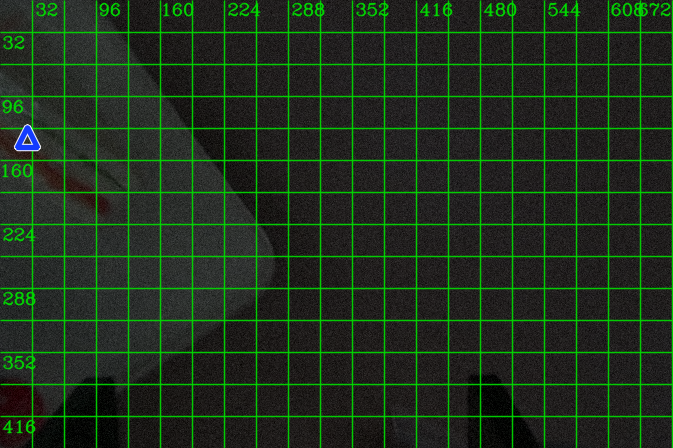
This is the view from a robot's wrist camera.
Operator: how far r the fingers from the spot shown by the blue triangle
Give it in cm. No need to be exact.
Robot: 27 centimeters
